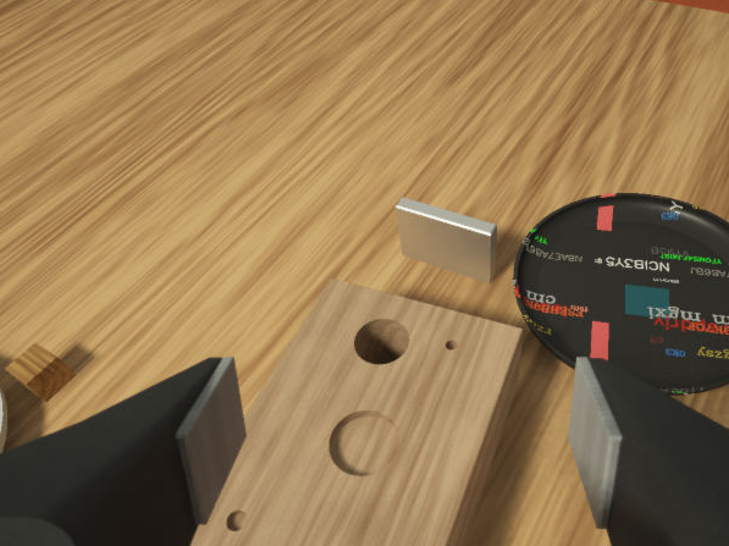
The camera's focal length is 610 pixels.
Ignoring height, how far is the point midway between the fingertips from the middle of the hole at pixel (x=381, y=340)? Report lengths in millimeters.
104

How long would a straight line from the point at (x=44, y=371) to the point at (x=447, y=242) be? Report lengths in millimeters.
226

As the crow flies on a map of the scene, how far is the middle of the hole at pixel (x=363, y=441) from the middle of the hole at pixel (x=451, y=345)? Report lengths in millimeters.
58

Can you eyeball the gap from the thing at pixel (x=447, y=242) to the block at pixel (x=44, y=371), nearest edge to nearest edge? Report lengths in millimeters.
197

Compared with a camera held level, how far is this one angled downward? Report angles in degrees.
48

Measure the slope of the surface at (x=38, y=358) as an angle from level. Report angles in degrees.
0

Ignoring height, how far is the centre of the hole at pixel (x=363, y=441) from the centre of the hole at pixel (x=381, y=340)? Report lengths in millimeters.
49

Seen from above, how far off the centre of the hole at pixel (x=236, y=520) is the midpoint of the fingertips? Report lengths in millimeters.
79

